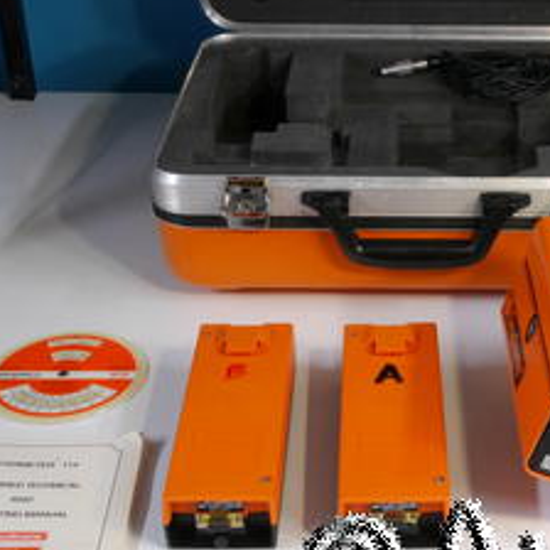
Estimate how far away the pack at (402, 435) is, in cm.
92.6
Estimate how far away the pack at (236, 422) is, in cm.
87.5
